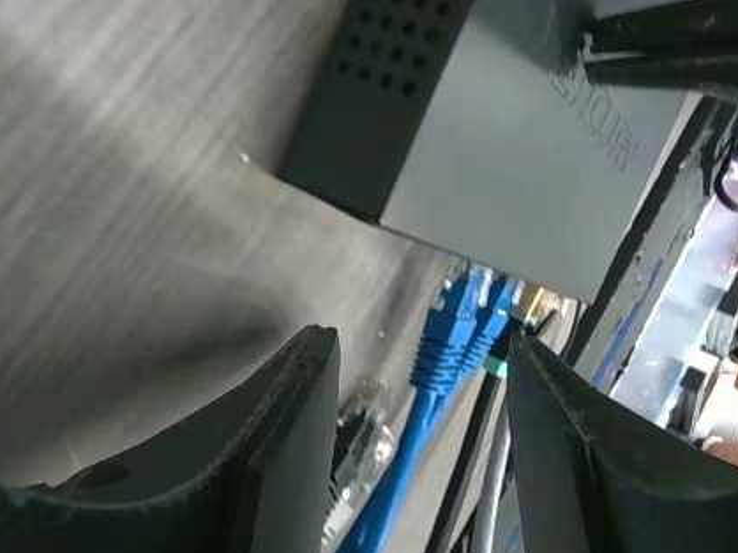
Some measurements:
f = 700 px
1. Of the spot at (502, 522) and the spot at (546, 476), which lies nearer to the camera?
the spot at (546, 476)
2. Tell me the distance between the camera and the spot at (548, 241).
about 7.3 inches
3. Estimate the true distance between the spot at (546, 476) and the spot at (69, 181).
about 3.1 inches
4. Let me know the depth of the spot at (304, 145).
about 5.1 inches
